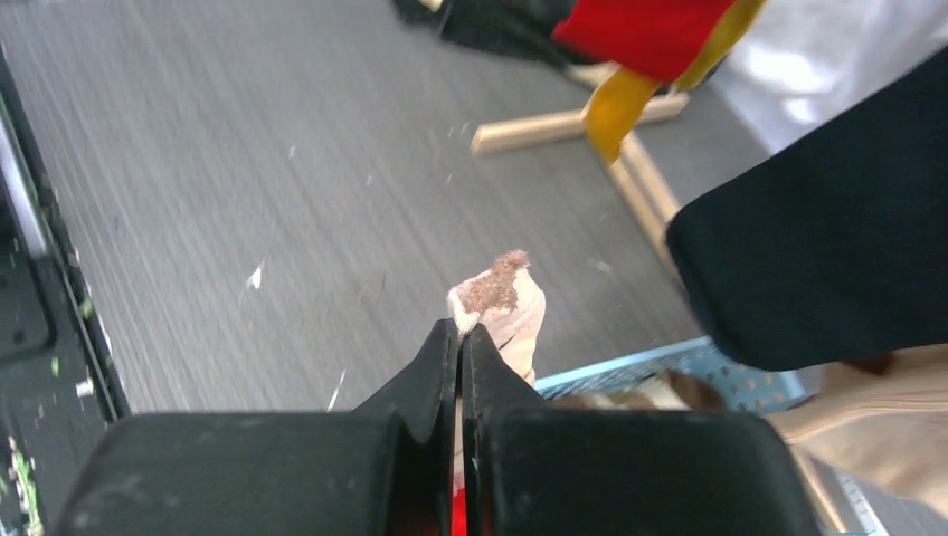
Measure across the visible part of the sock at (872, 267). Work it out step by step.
Real span ~ 8.5 cm
Endpoints: (797, 143), (919, 345)
Span in the image = sqrt((919 - 797)**2 + (345 - 143)**2) = 236 px
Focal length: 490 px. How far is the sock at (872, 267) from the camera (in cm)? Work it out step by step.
Depth = focal length * real span / span in the image = 490 * 8.5 / 236 = 17.6 cm
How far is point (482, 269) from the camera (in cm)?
41.0
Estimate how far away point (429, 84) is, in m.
0.49
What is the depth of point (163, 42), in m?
0.42
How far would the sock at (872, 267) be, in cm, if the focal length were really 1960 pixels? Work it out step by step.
Depth = focal length * real span / span in the image = 1960 * 8.5 / 236 = 70.6 cm
